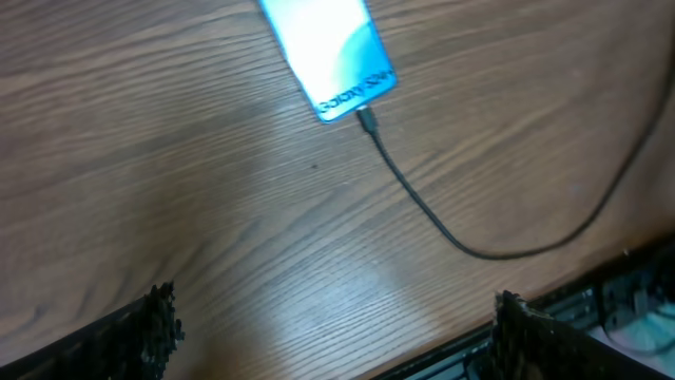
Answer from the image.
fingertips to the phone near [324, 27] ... left 1.1 cm, up 6.8 cm, forward 23.0 cm
